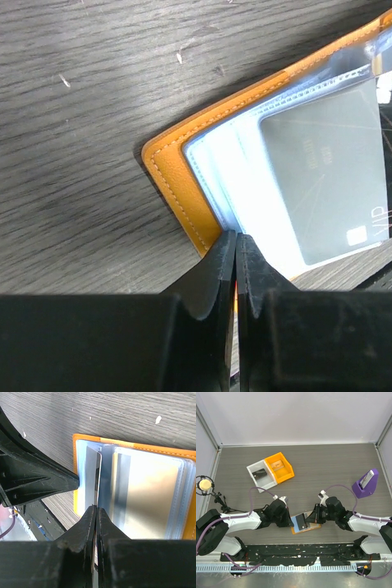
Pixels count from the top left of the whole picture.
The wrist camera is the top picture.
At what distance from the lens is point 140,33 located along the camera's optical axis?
105mm

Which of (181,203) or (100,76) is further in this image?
(181,203)

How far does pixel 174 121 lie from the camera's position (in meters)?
0.121

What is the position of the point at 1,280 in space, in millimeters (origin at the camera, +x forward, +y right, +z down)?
(117, -59, 26)

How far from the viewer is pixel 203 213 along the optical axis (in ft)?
0.445

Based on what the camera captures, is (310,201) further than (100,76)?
Yes

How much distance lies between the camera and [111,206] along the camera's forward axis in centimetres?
12.4

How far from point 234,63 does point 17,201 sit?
0.268ft

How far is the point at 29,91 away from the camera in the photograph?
0.099 meters

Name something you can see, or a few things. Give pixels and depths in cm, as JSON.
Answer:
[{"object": "orange cover", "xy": [175, 175], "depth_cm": 12.5}, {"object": "grey credit card", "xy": [327, 179], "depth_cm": 13.6}]

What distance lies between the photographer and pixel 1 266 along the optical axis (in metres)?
0.115

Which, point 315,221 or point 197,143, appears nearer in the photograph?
point 197,143

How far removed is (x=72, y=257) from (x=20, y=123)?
4.7cm

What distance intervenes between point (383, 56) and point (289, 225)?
0.074 m

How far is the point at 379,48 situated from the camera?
4.79 inches

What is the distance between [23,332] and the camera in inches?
1.33

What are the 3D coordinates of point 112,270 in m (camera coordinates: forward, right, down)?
(0.134, -0.030, 0.027)
